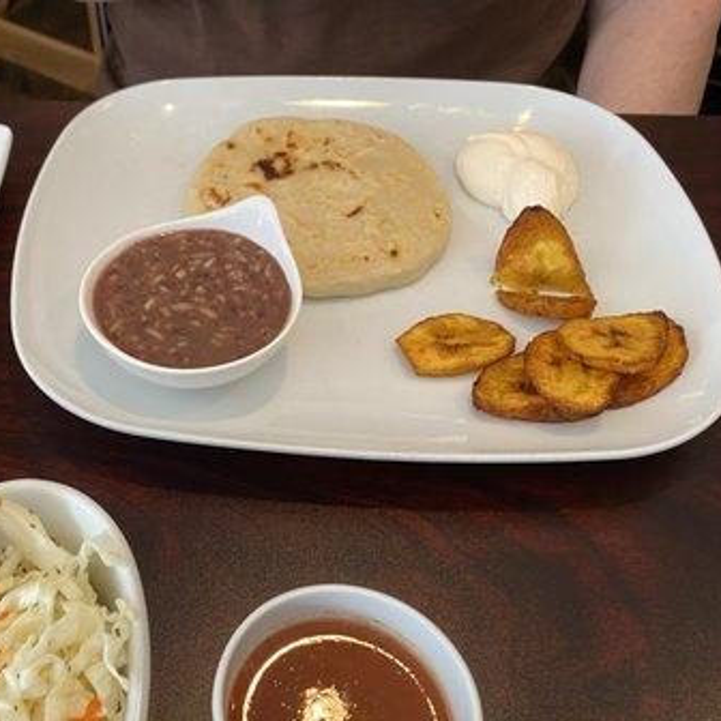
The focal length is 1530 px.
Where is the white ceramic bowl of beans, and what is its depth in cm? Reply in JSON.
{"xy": [224, 219], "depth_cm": 74.9}
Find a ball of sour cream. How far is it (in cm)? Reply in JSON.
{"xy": [518, 172], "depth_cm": 78.4}
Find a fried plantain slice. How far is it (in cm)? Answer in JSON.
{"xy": [453, 344], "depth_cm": 71.8}
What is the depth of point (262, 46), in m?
0.900
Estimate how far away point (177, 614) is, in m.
0.647
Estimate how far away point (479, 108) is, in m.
0.843
